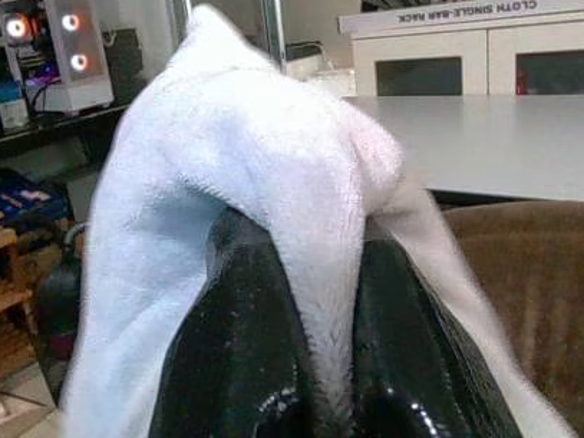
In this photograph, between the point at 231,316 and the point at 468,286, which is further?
the point at 468,286

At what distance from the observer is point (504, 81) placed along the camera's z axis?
1.269m

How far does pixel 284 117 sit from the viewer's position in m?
0.079

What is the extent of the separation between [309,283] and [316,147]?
0.060ft

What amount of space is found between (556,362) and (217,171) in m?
0.596

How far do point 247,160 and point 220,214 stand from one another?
0.056 ft

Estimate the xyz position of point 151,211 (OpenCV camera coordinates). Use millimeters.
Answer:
(-25, -1, 103)

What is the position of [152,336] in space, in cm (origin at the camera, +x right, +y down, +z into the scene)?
(-2.5, 2.1, 10.6)

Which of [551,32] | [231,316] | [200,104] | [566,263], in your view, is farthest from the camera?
[551,32]

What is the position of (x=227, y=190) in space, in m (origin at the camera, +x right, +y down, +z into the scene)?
(-0.009, -0.004, 0.084)

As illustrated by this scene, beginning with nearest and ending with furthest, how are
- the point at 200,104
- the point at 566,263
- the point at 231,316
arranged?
the point at 231,316
the point at 200,104
the point at 566,263

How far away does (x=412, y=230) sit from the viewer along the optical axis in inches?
3.86

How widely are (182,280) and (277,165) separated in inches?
1.59

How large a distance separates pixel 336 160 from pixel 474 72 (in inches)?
52.20

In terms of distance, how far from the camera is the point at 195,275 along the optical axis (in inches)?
4.09

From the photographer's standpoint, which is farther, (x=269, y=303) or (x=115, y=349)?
(x=115, y=349)

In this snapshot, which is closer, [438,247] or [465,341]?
[465,341]

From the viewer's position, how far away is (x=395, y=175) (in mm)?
92

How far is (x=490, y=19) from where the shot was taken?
123.8 centimetres

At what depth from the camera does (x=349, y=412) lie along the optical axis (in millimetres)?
64

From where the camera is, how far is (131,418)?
0.101m

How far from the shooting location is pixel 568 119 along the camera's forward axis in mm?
1011
